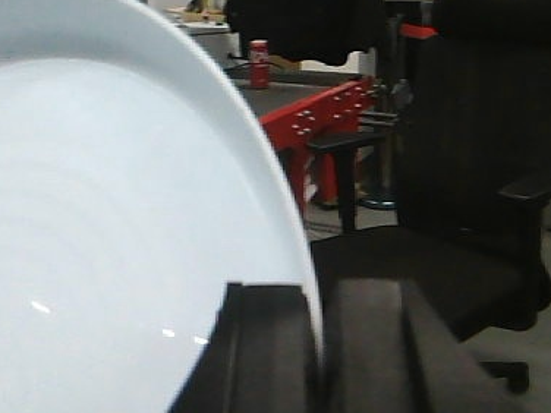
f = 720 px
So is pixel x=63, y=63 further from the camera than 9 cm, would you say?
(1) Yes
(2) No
1

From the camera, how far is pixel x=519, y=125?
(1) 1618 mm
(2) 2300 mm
1

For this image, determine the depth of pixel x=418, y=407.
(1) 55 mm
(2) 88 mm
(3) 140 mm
2

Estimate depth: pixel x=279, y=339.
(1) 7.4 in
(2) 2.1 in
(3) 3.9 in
3

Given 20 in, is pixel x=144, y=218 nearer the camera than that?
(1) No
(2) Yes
2

